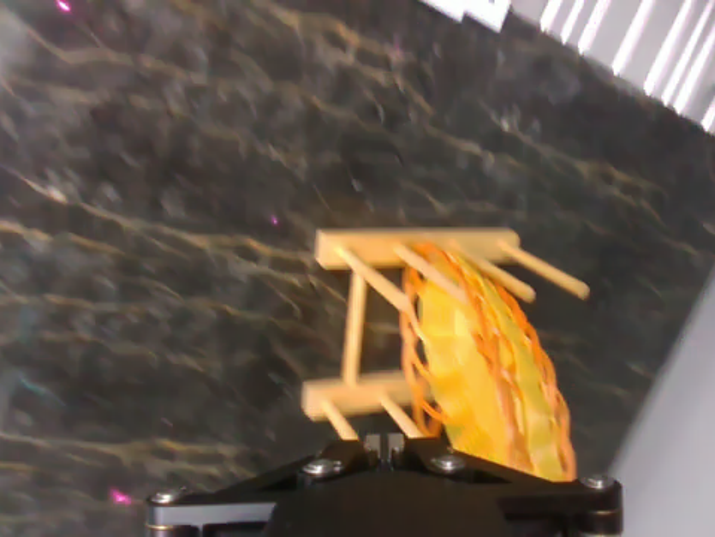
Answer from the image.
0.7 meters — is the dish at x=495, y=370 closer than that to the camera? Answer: Yes.
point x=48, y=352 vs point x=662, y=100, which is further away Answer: Point x=662, y=100.
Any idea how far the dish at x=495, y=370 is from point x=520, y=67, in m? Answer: 0.246 meters.
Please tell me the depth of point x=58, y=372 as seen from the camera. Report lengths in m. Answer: 0.415 meters.
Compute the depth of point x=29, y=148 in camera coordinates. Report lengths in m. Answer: 0.372 meters.
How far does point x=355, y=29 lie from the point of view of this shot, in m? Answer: 0.420 meters.
